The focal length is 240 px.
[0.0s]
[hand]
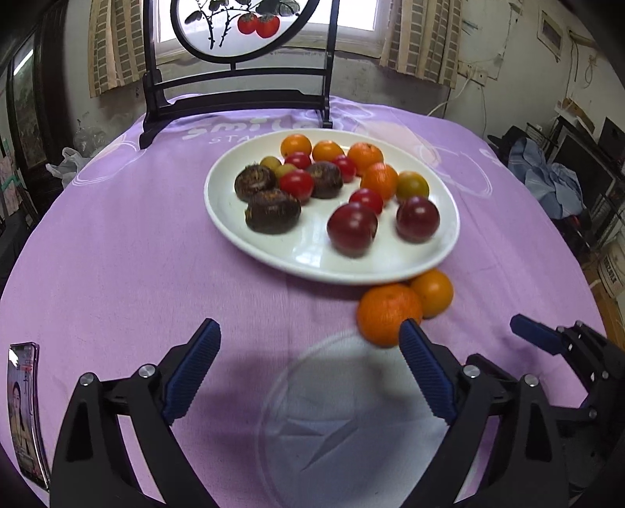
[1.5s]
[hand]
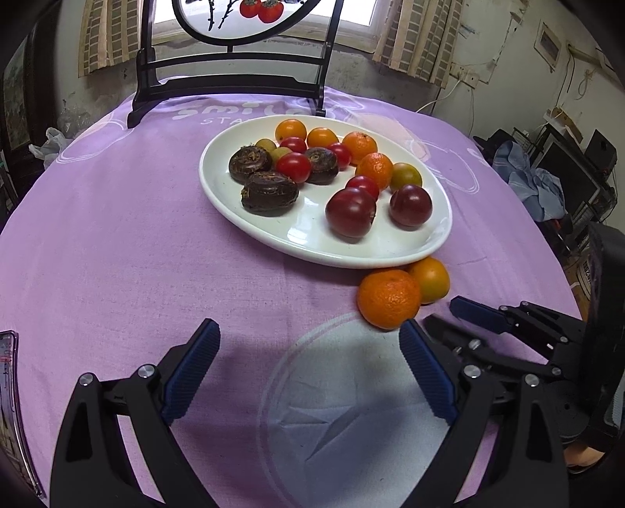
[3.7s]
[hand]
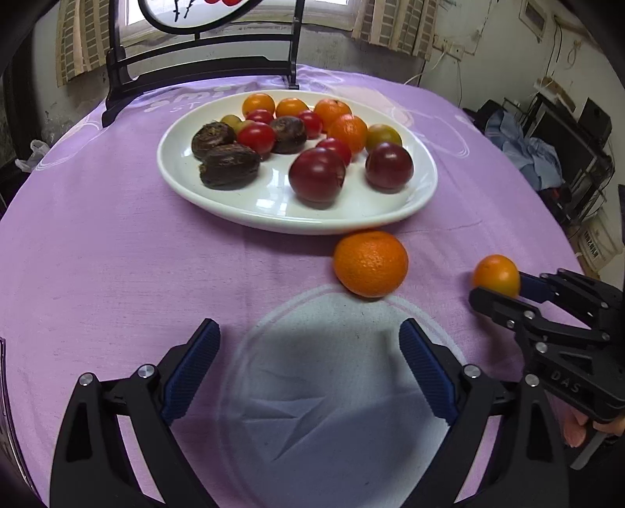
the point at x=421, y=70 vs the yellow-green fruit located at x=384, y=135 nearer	yellow-green fruit located at x=384, y=135
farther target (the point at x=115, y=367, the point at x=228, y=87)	point at x=228, y=87
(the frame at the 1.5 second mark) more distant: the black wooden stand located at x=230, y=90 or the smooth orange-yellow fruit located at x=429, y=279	black wooden stand
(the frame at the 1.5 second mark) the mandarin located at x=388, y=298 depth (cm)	14.0
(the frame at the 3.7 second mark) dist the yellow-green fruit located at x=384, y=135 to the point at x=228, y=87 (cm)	30.3
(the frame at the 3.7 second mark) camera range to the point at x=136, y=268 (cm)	13.3
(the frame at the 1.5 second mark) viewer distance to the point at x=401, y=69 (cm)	61.8
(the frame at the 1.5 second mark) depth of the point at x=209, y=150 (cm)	20.3
